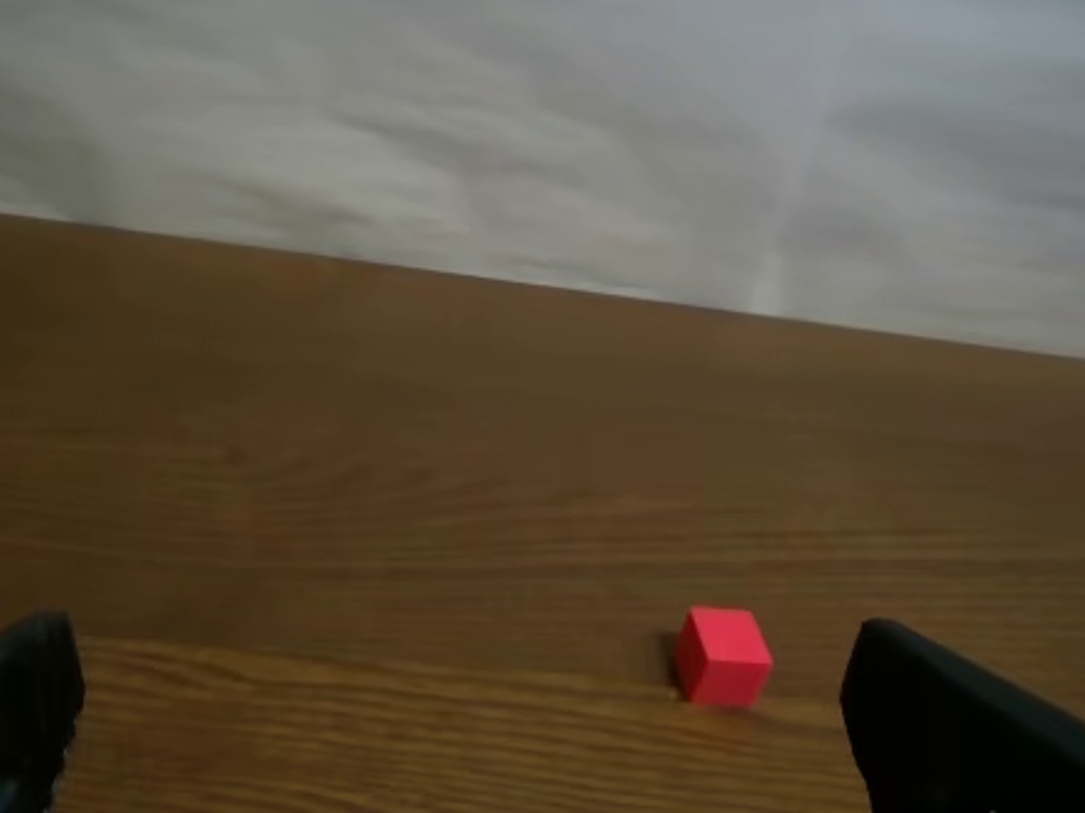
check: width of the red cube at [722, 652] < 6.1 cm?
Yes

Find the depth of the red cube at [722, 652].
0.304 m

